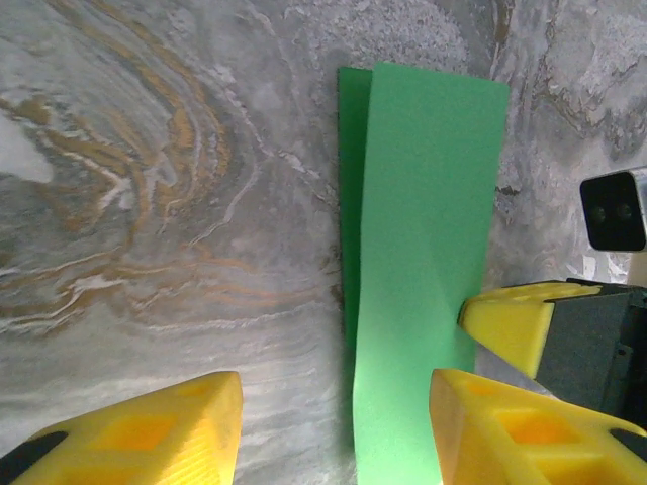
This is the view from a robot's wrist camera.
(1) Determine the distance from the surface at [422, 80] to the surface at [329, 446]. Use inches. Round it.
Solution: 6
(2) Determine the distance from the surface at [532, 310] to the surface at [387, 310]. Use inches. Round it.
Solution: 3
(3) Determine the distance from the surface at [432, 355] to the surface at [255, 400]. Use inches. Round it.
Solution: 4
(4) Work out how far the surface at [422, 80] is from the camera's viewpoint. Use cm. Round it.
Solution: 15
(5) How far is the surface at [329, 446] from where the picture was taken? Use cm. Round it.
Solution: 16
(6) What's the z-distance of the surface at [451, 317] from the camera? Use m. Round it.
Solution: 0.20
